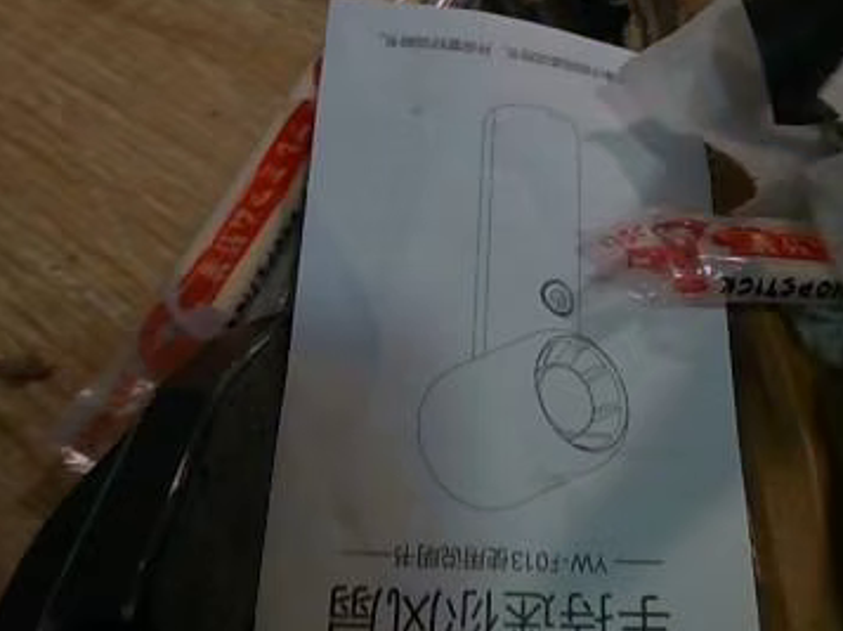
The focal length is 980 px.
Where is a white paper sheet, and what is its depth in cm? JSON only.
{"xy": [506, 547], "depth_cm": 10.1}
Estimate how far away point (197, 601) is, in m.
0.076
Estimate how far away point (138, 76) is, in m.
0.149
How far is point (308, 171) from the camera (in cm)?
12.6
